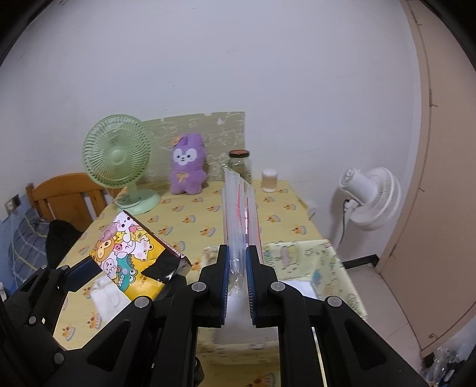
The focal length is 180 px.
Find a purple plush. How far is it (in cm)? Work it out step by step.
Pixel: (187, 167)
Opposite edges: (171, 163), (204, 163)
Size in the image = 204 − 171 = 33 px
Actual size ≈ 12.0 cm
Depth = focal length × actual size / size in the image = 180 × 12.0 / 33 = 65.5 cm
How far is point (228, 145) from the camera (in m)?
0.695
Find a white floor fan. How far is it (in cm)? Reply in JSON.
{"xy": [369, 196], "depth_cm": 60.5}
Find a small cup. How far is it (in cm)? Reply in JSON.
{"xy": [269, 180], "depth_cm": 63.9}
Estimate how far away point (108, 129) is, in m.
0.373
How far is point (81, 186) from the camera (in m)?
0.688
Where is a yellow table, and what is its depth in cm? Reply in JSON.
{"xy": [193, 220], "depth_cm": 50.9}
